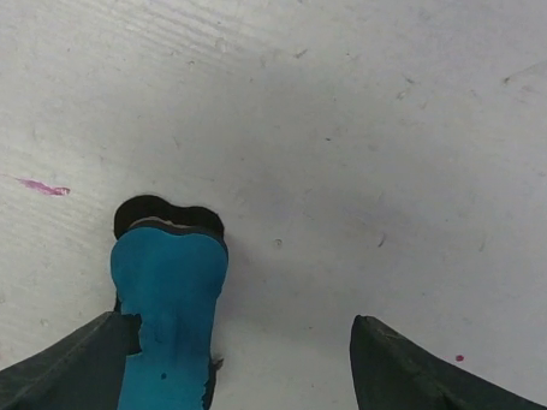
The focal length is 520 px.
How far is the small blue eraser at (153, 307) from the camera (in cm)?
17.3
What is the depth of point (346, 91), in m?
0.172
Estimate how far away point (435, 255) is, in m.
0.194
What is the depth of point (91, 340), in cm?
11.6
